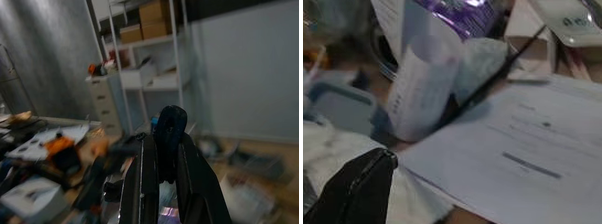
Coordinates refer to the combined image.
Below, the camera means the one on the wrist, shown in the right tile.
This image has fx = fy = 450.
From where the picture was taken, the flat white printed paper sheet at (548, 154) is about 221 mm away.
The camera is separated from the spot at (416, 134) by 242 mm.
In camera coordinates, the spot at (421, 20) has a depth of 247 mm.
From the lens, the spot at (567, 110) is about 254 mm away.
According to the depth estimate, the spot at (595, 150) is 222 mm from the camera.
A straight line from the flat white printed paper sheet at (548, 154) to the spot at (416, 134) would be 71 mm long.
